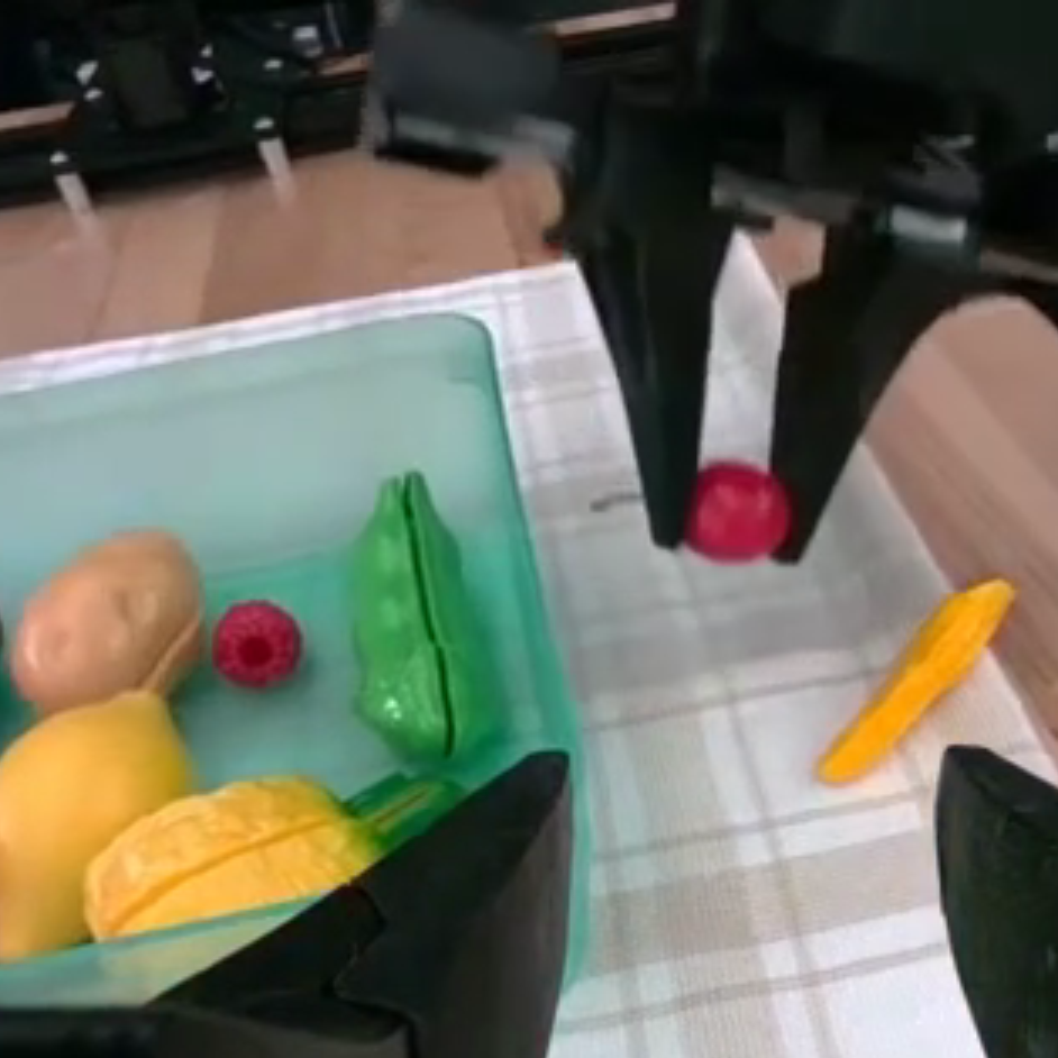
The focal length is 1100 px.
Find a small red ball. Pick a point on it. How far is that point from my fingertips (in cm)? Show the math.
Where the fingertips would meet: at (754, 809), depth: about 11.0 cm
Small red ball: at (739, 513), depth: about 24.9 cm
Ahead = object depth - fingertip depth = 24.9 - 11.0 = 13.9 cm
Right of the fingertips: about 1.0 cm
Down from the fingertips: about -4.3 cm
Total distance = sqrt(ahead^2 + right^2 + down^2) = sqrt(13.9^2 + 1.0^2 + (-4.3)^2) = 14.6 cm
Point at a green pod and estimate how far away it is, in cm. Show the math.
Position in the image: (402, 618)
Opposite edges: (353, 639), (469, 604)
Span in pixels = sqrt((469 - 353)^2 + (639 - 604)^2) = 121 px
True span: about 2.9 cm
Distance = focal length * true span / span in pixels = 1100 * 2.9 / 121 = 26.4 cm
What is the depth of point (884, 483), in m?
0.324
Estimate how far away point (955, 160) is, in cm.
24.4
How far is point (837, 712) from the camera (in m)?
0.272
